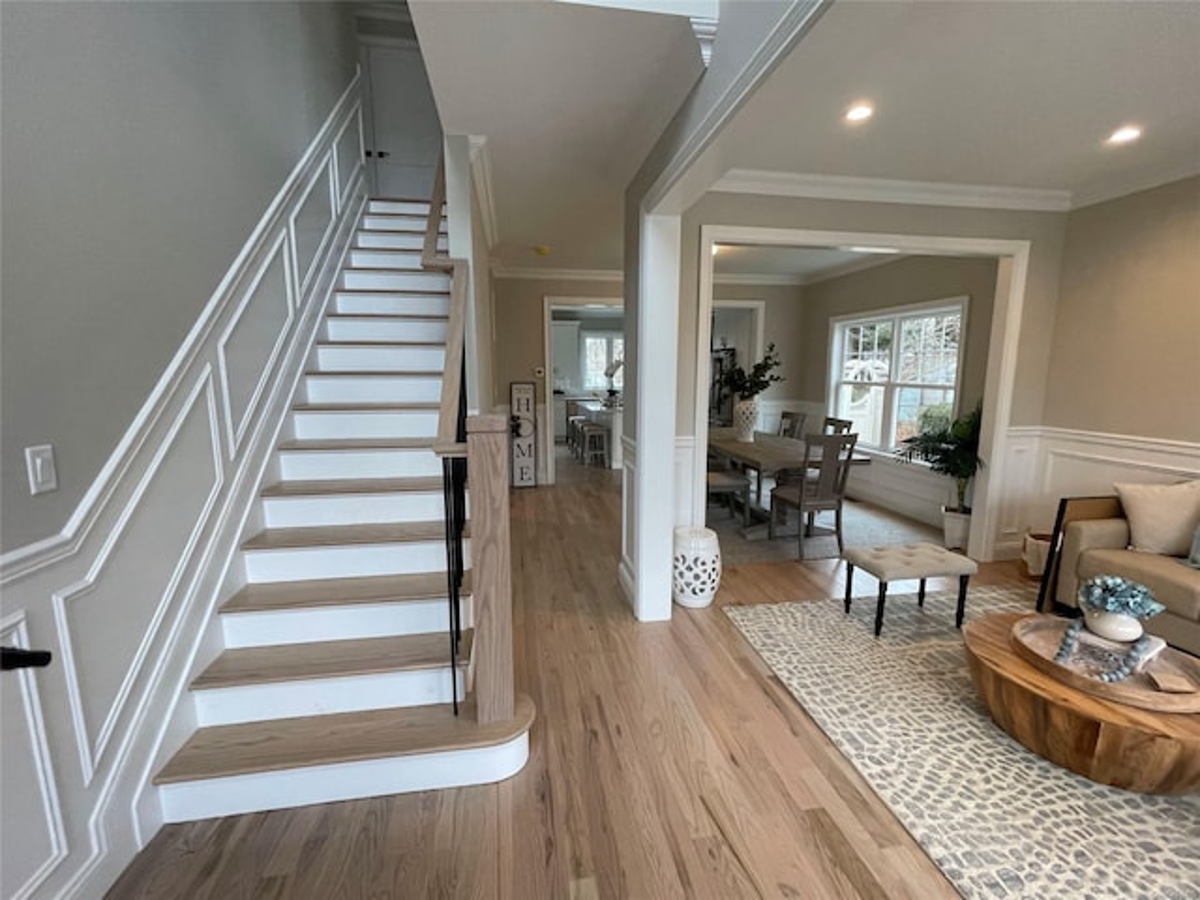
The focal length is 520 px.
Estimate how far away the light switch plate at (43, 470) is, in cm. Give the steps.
Opposite edges: (38, 444), (44, 494)
Actual size ~ 12.4 cm
Apparent size = sqrt((44 - 38)**2 + (494 - 444)**2) = 50 px
Distance = focal length * actual size / apparent size = 520 * 12.4 / 50 = 129.0 cm
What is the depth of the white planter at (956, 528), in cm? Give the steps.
Opposite edges: (956, 508), (956, 550)
Actual size ~ 33.0 cm
Apparent size = 550 - 508 = 42 px
Distance = focal length * actual size / apparent size = 520 * 33.0 / 42 = 408.6 cm
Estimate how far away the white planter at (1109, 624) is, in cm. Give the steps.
Opposite edges: (1082, 619), (1144, 631)
Actual size ~ 22.5 cm
Apparent size = sqrt((1144 - 1082)**2 + (631 - 619)**2) = 63 px
Distance = focal length * actual size / apparent size = 520 * 22.5 / 63 = 185.7 cm
